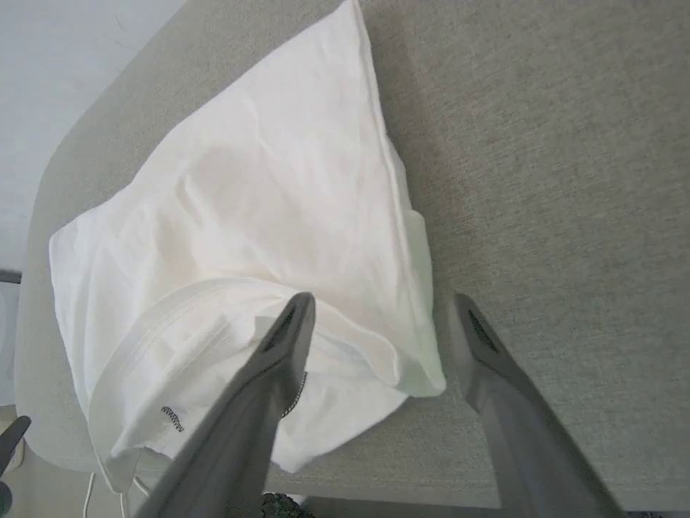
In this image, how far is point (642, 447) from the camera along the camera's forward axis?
4.19 inches

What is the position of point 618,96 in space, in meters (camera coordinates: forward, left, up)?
(0.117, -0.100, 0.060)

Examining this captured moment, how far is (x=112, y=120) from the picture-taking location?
42.1 cm

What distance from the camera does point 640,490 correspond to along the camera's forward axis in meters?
0.105

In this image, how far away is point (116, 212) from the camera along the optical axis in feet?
0.878

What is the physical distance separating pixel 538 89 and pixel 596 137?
0.031m

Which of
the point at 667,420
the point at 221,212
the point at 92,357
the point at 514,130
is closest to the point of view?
the point at 667,420

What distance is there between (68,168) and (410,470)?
1.872ft

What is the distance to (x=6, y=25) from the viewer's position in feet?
1.797

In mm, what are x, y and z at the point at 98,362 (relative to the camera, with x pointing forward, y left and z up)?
(271, 178, -75)

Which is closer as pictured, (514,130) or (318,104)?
(514,130)

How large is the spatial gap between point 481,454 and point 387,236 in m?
0.096

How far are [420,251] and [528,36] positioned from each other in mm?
102

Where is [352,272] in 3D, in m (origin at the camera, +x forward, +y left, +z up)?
(0.145, -0.003, -0.005)

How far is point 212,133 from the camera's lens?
0.217 m

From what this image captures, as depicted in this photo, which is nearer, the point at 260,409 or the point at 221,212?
the point at 260,409

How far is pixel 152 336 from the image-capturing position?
217mm

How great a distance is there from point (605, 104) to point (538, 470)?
0.129 m

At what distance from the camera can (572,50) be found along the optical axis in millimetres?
128

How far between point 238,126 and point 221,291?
93 mm

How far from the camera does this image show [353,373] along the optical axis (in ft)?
0.537

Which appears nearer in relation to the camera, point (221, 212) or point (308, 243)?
point (308, 243)

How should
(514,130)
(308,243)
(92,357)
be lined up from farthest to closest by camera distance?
(92,357) → (308,243) → (514,130)
